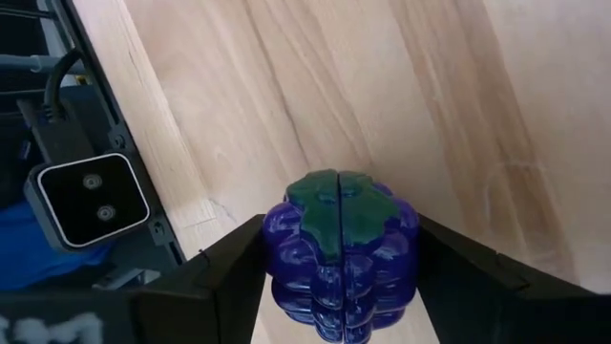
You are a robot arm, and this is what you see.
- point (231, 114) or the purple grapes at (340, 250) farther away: point (231, 114)
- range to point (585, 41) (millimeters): 75
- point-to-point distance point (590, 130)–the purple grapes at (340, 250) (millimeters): 71
